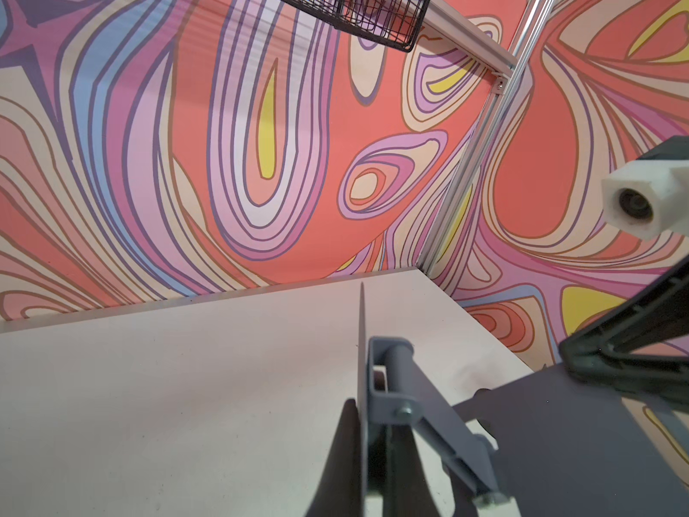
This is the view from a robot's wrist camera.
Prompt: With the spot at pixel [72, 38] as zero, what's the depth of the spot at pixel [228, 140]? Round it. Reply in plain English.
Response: 11 centimeters behind.

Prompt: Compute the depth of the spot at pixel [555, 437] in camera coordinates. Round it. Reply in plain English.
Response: Maybe 10 centimeters.

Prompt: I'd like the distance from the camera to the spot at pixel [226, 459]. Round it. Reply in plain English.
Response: Approximately 29 centimeters.

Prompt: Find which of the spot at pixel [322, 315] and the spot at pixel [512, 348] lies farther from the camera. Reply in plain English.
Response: The spot at pixel [512, 348], I'd say.

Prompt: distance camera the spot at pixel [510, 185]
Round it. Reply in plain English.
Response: Looks like 60 centimeters.

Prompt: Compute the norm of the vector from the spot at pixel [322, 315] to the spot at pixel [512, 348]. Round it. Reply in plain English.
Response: The distance is about 43 centimeters.

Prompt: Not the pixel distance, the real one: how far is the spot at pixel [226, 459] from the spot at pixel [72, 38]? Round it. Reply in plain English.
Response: Looks like 41 centimeters.

